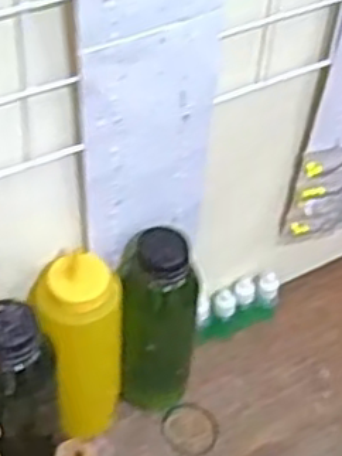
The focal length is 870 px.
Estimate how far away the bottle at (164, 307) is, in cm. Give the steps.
Opposite edges: (158, 225), (161, 412)
Actual span ≈ 14.9 cm
Span in pixels = √((161 - 158)² + (412 - 225)²) = 187 px
Distance from the camera = focal length · actual span / span in pixels = 870 · 14.9 / 187 = 69.3 cm
